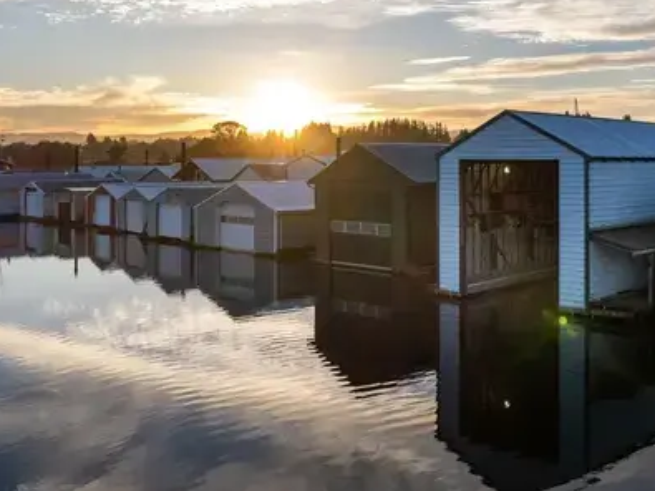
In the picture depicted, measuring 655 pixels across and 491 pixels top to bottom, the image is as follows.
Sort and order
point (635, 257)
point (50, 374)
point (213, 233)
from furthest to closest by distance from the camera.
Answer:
point (213, 233) → point (635, 257) → point (50, 374)

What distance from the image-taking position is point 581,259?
2072 centimetres

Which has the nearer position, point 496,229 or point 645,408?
point 645,408

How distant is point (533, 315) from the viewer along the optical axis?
21.0m

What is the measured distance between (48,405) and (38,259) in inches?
872

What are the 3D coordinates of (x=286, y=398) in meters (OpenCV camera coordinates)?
(-0.69, 2.56, 14.15)

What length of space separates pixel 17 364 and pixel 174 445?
6.30 m

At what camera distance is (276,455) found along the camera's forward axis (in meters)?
11.4

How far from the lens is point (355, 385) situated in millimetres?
15022

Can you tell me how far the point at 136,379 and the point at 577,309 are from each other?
1098 cm

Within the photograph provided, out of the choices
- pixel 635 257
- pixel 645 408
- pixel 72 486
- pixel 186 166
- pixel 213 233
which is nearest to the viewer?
pixel 72 486

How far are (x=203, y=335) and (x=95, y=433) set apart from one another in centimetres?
698

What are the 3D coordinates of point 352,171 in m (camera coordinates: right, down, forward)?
(0.90, -2.64, 30.13)

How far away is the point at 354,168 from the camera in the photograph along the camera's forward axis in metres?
30.1

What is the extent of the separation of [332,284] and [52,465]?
16.6 metres

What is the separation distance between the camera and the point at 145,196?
4337 centimetres

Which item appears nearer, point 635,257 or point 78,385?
point 78,385

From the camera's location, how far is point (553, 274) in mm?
27653

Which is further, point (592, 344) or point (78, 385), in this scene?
point (592, 344)

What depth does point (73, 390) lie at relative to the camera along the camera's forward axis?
14.8 meters

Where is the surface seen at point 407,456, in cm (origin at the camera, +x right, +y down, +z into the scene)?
(107, 284, 1135)

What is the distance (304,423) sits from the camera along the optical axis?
42.0 ft

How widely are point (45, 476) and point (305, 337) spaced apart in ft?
29.8
